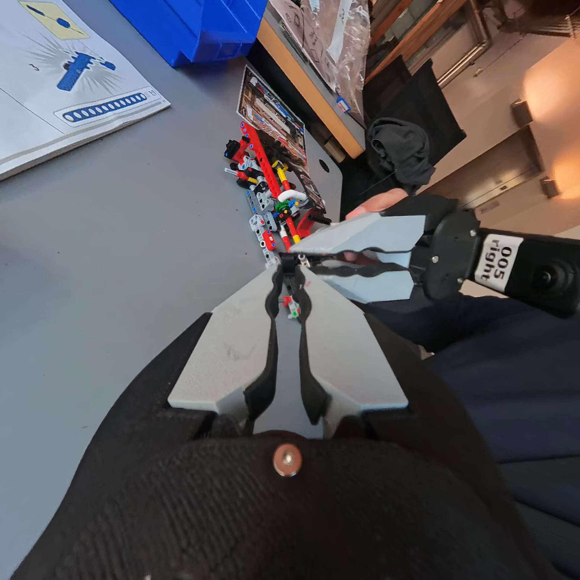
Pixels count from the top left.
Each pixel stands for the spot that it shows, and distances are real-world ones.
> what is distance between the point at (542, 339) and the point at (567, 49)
About 652.4 centimeters.
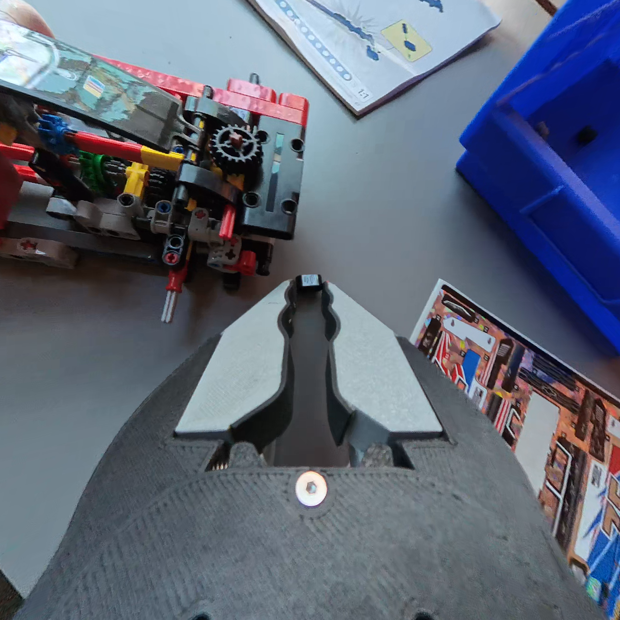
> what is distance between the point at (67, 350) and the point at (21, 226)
About 6.1 centimeters.
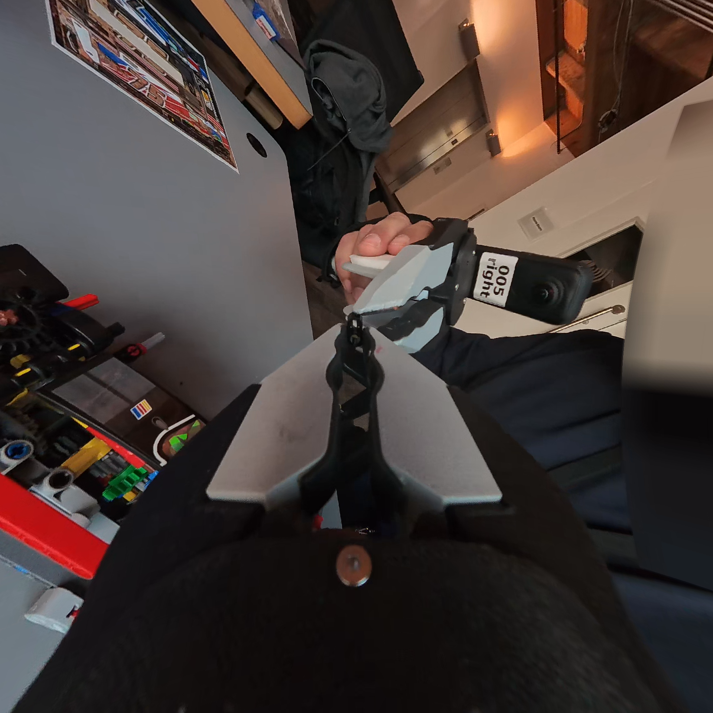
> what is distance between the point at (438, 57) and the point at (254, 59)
About 611.6 centimeters.
